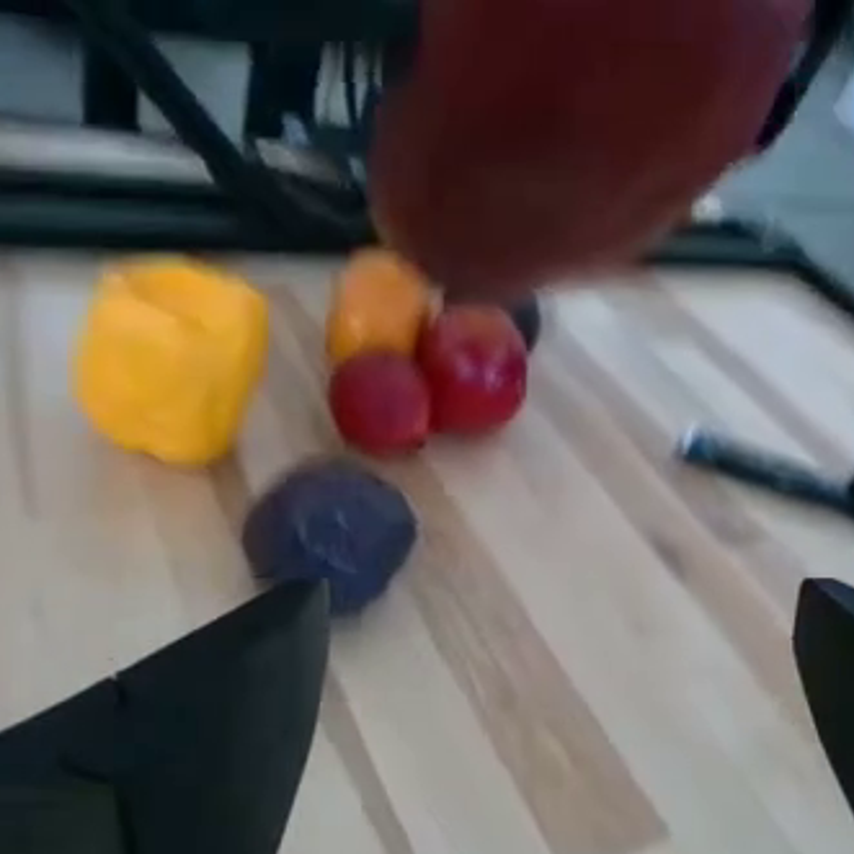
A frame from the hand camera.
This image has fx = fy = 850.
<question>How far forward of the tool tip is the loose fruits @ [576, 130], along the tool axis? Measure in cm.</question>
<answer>2.7 cm</answer>
